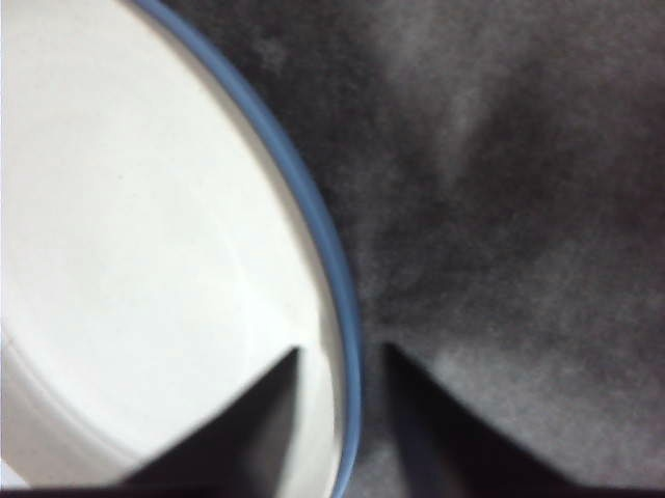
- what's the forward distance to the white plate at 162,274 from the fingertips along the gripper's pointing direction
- 0.04 meters more.
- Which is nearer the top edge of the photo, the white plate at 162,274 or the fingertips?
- The white plate at 162,274 is closer to the top edge than the fingertips.
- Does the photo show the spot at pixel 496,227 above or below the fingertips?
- In the photo, the spot at pixel 496,227 is above the fingertips.
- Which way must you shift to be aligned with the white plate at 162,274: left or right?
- My answer: left.
